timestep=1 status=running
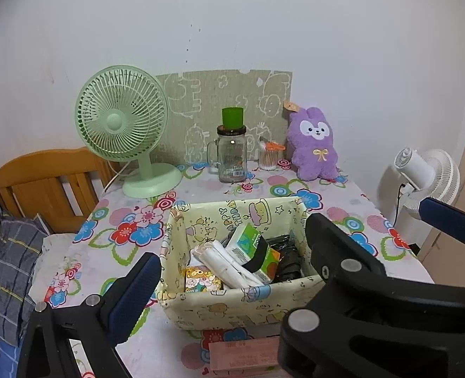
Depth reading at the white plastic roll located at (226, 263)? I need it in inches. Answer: ~9.2 inches.
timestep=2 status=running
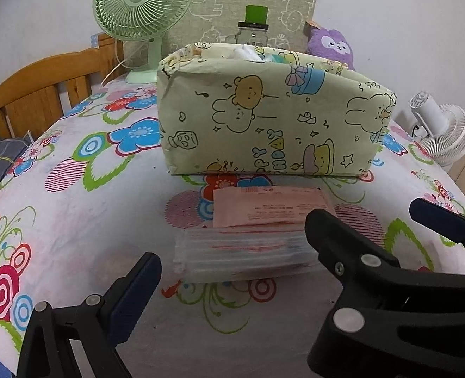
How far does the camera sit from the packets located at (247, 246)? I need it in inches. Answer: ~4.9 inches.
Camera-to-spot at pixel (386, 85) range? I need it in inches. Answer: ~22.9 inches.
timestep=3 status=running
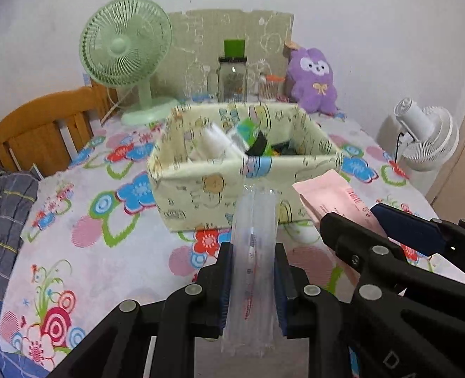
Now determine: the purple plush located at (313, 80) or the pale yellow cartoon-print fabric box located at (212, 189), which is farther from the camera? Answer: The purple plush.
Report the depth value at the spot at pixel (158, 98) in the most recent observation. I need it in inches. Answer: ~22.8 inches.
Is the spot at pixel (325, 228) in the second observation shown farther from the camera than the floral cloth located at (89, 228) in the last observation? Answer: No.
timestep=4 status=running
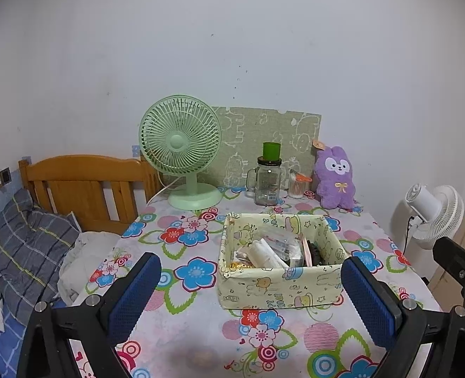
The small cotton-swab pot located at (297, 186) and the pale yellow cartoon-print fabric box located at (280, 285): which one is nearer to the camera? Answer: The pale yellow cartoon-print fabric box.
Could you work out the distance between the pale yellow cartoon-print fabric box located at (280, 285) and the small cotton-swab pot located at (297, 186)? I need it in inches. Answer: ~18.3 inches.
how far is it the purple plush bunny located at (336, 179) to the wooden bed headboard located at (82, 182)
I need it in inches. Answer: ~40.2 inches.
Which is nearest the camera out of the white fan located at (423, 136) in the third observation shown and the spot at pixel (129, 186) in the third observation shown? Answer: The spot at pixel (129, 186) in the third observation shown.
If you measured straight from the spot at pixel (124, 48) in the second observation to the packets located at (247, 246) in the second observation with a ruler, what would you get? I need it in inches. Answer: ~27.3 inches.
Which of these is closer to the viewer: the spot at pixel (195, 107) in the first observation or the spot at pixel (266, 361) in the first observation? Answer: The spot at pixel (266, 361) in the first observation.
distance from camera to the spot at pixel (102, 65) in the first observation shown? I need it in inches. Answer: ~19.5 inches.
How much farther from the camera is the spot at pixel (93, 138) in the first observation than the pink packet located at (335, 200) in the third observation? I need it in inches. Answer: 10.4 inches.
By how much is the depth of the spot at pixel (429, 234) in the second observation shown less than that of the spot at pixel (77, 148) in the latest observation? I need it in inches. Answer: 24.5 inches.
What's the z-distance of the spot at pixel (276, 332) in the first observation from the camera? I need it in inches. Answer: ~9.1 inches.
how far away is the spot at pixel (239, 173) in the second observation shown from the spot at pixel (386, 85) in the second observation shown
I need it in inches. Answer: ~30.4 inches.
